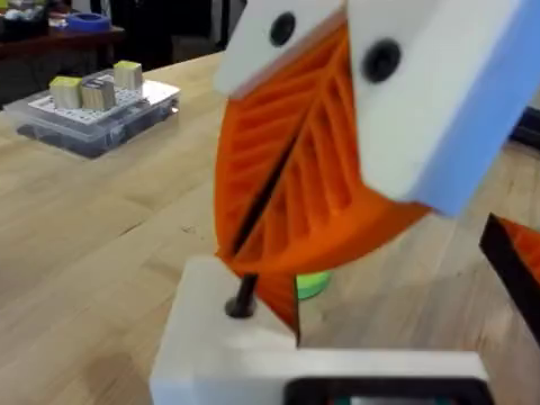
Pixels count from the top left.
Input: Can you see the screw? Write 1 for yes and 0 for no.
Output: 1
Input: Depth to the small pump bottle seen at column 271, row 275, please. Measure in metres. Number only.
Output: not in view
